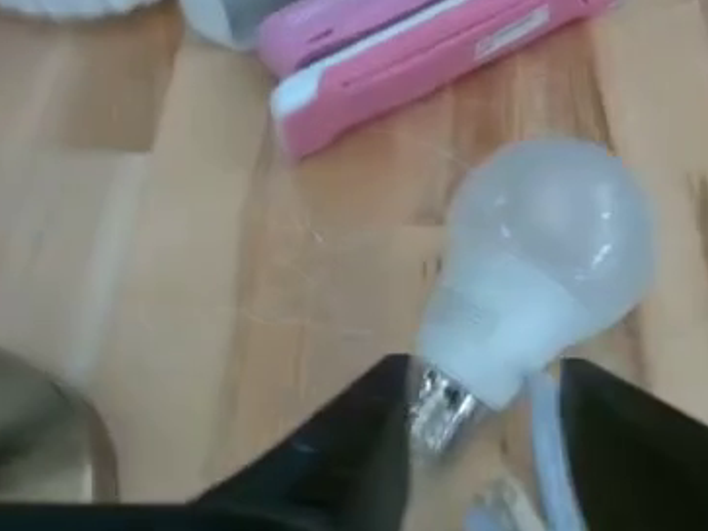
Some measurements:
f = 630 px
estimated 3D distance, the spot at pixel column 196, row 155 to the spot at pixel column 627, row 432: 19 cm
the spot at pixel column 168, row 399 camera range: 19 cm
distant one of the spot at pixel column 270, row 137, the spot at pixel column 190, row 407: the spot at pixel column 270, row 137
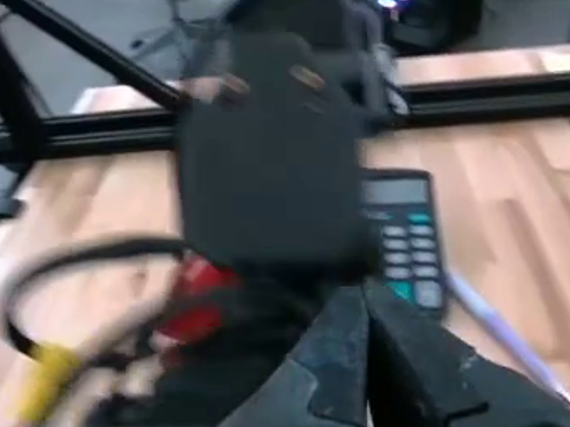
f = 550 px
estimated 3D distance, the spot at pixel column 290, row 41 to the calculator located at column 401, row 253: 30 cm
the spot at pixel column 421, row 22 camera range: 278 cm
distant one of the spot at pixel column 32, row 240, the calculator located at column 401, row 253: the spot at pixel column 32, row 240
